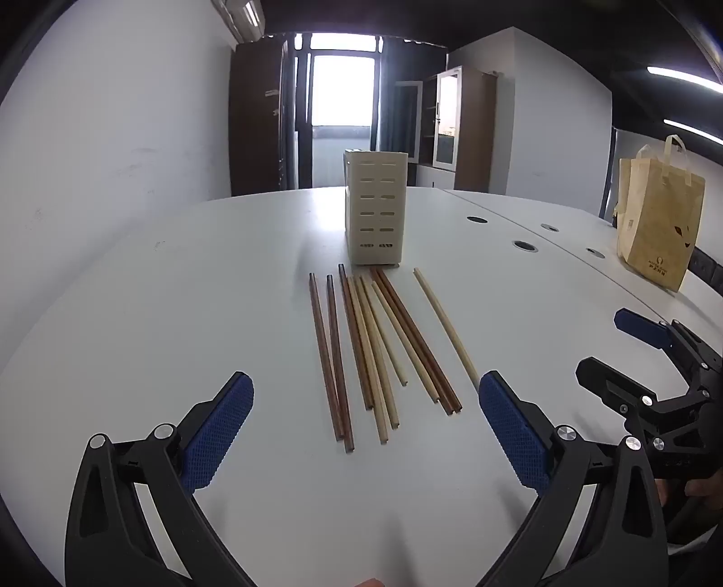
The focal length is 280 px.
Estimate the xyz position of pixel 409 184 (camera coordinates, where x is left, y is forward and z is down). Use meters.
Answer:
(-0.488, 2.949, -1.282)

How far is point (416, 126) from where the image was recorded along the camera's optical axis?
2.566 meters

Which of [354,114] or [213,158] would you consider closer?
[213,158]

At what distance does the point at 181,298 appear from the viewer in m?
0.282

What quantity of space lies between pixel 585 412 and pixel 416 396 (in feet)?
0.479

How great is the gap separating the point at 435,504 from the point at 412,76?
11.342ft

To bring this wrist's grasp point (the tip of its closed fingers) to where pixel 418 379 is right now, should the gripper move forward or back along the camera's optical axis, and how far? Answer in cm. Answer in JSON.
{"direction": "forward", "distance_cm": 7.0}

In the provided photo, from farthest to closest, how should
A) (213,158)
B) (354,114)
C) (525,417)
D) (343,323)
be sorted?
(354,114)
(213,158)
(343,323)
(525,417)

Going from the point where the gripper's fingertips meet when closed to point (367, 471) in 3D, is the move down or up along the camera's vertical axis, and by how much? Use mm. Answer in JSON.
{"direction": "down", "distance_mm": 64}

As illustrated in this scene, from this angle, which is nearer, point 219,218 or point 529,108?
point 219,218

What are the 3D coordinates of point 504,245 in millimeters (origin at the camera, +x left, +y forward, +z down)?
(-263, 475, -98)

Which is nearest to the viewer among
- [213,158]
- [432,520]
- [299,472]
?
[432,520]

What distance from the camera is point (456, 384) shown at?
0.641ft

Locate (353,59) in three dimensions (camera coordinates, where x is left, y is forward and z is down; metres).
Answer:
(0.152, 2.298, -2.736)

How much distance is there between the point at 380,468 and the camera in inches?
5.41

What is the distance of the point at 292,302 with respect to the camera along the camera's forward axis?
11.27 inches

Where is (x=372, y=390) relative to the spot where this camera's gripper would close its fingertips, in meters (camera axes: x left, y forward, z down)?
(-0.005, 0.058, 0.031)

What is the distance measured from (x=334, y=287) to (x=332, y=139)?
123.14 inches

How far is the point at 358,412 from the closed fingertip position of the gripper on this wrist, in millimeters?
60

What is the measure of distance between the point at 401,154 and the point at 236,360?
29.0 cm

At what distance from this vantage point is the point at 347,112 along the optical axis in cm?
267.2

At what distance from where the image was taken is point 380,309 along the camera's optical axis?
285 millimetres

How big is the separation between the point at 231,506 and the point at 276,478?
0.033 metres

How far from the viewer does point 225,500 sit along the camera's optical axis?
0.352 ft

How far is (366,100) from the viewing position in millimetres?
2619

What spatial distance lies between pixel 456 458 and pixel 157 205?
1171 mm

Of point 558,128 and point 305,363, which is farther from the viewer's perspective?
point 558,128
